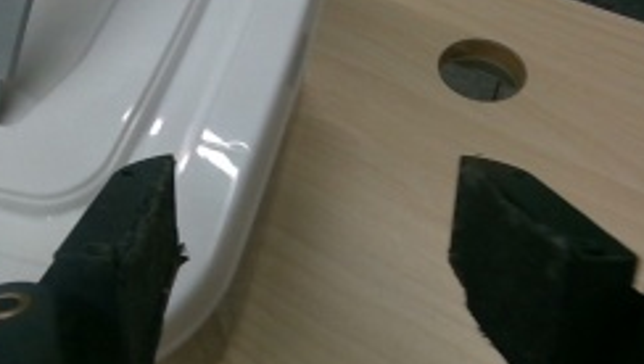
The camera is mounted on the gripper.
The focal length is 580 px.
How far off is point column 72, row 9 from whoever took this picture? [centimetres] 19.4
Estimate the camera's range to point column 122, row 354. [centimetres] 7.0
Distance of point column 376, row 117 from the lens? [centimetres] 32.3
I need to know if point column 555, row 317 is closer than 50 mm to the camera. No
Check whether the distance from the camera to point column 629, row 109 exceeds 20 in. No
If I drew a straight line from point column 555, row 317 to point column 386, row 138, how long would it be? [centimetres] 24.3
